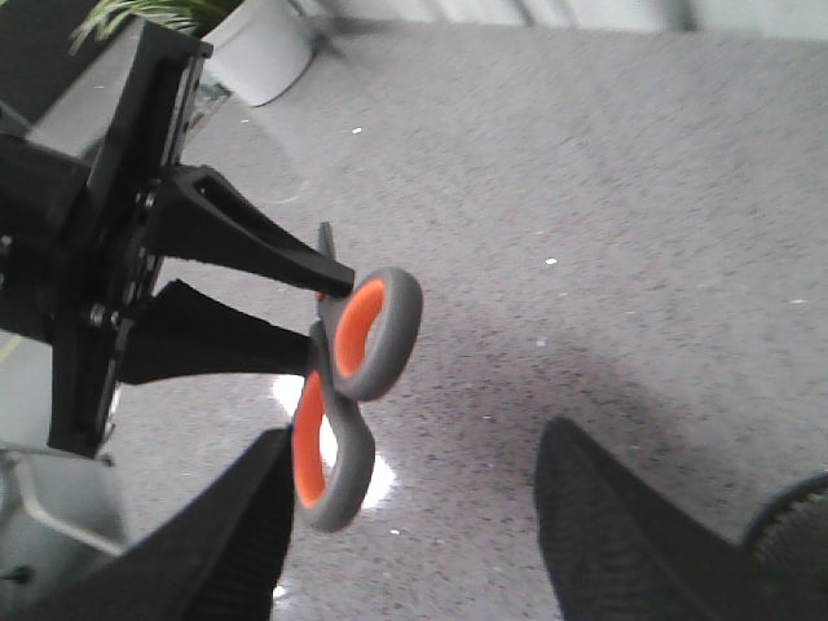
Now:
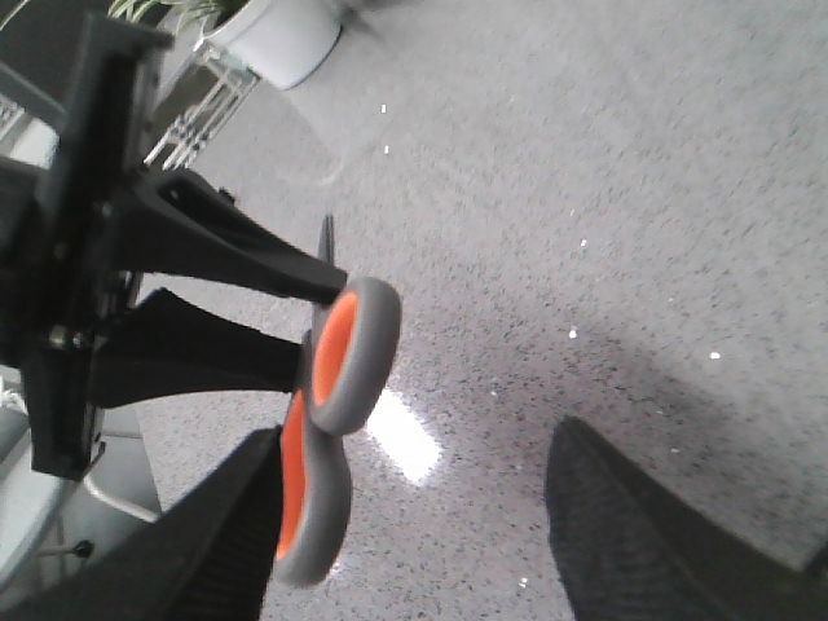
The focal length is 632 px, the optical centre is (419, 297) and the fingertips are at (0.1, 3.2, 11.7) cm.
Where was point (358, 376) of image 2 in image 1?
[389, 349]
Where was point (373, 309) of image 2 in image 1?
[401, 294]
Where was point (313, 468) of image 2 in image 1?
[340, 431]
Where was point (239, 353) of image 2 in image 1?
[253, 340]
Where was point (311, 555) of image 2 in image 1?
[340, 504]
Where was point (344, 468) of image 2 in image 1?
[367, 432]
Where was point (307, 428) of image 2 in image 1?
[329, 401]
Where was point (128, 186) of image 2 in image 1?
[168, 180]
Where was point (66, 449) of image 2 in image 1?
[81, 428]
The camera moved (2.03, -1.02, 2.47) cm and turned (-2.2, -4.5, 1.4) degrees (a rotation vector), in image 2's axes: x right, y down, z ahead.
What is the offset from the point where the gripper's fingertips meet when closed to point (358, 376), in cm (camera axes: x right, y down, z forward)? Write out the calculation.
In image 1: (389, 349)
Lens distortion: small
With the camera's turn undone = (389, 349) rotated by (2.2, 4.5, -1.4) degrees = (440, 325)
Disparity in x = 440 - 358 = 82 px
Pixels from centre = 440 - 419 = 21 px
Depth = (focal length * move right - pixels from centre * move ahead) / disparity = (632 * 2.03 - 21 * 2.47) / 82 = (1282.96 - 51.87) / 82 = 1231.09 / 82 = 15.0 cm
Right of the camera = (x - centre x) * depth / focal length = (358 - 419) * 15.0 / 632 = -1.4 cm
Down from the camera = (y - centre y) * depth / focal length = (376 - 297) * 15.0 / 632 = 1.9 cm
From the fingertips = (right, down, depth) - fingertips = (-1.4, 1.9, 15.0) - (0.1, 3.2, 11.7) = (-1.5, -1.3, 3.3) cm
Is that point where the fingertips would close? no
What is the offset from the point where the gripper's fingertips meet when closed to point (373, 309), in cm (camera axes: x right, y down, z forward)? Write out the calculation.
In image 1: (401, 294)
Lens distortion: small
With the camera's turn undone = (401, 294) rotated by (2.2, 4.5, -1.4) degrees = (450, 270)
Disparity in x = 450 - 373 = 77 px
Pixels from centre = 450 - 419 = 31 px
Depth = (focal length * move right - pixels from centre * move ahead) / disparity = (632 * 2.03 - 31 * 2.47) / 77 = (1282.96 - 76.57) / 77 = 1206.39 / 77 = 15.7 cm
Right of the camera = (x - centre x) * depth / focal length = (373 - 419) * 15.7 / 632 = -1.1 cm
Down from the camera = (y - centre y) * depth / focal length = (309 - 297) * 15.7 / 632 = 0.3 cm
From the fingertips = (right, down, depth) - fingertips = (-1.1, 0.3, 15.7) - (0.1, 3.2, 11.7) = (-1.2, -2.9, 4.0) cm
Is that point where the fingertips would close? no
